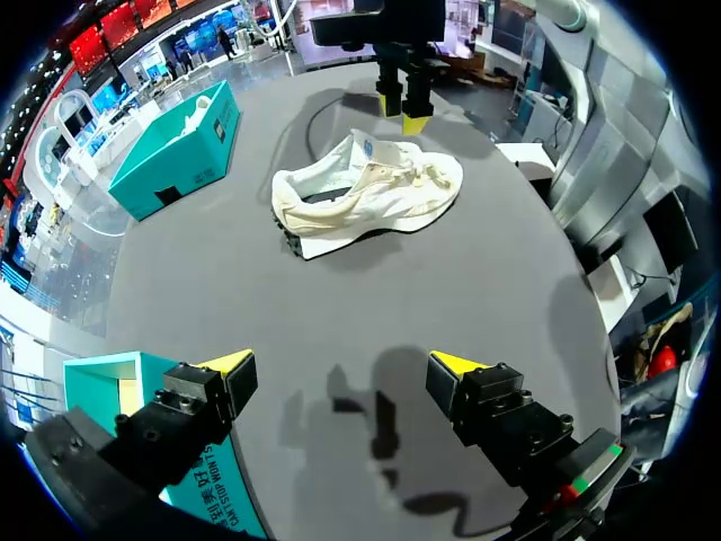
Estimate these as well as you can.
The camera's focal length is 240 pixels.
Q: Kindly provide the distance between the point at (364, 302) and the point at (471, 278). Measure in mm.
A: ~150 millimetres
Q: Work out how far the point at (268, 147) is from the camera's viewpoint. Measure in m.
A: ~0.477 metres
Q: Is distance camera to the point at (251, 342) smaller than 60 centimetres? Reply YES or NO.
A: YES
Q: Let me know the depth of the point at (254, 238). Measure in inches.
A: ~14.2 inches
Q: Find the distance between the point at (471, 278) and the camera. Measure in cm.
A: ~29.6 centimetres
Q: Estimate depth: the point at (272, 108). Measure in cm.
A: ~58.3 centimetres
